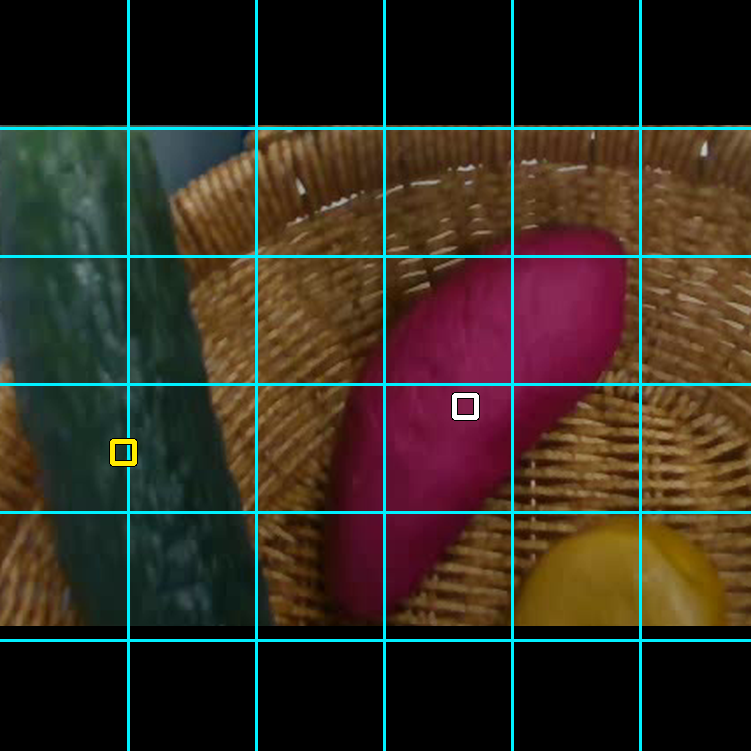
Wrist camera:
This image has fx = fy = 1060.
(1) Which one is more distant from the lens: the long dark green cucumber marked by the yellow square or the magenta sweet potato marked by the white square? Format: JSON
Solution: {"result": "magenta sweet potato"}
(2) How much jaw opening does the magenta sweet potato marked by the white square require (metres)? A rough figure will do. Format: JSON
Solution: {"result_m": 0.05}
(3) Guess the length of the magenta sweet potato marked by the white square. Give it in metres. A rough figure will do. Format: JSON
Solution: {"result_m": 0.10}
